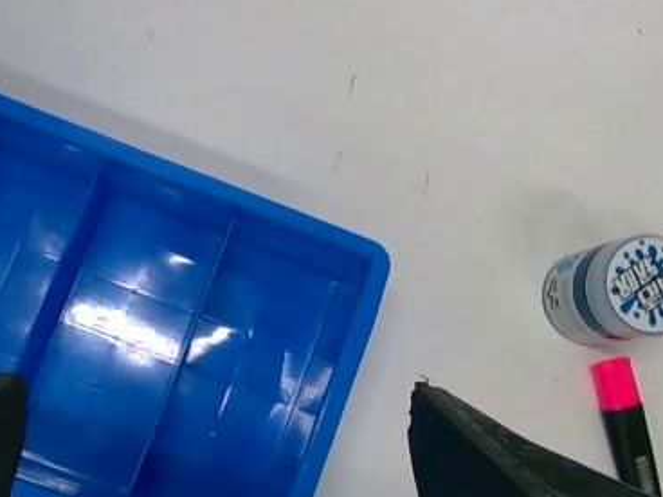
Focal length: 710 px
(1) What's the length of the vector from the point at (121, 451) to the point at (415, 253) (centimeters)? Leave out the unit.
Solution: 23.7
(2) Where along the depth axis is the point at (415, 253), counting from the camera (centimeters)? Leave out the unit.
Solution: 49.9
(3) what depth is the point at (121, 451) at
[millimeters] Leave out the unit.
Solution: 424
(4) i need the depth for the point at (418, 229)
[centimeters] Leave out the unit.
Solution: 50.3
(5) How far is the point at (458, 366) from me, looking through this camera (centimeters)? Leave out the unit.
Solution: 49.0
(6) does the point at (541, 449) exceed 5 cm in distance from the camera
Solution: yes
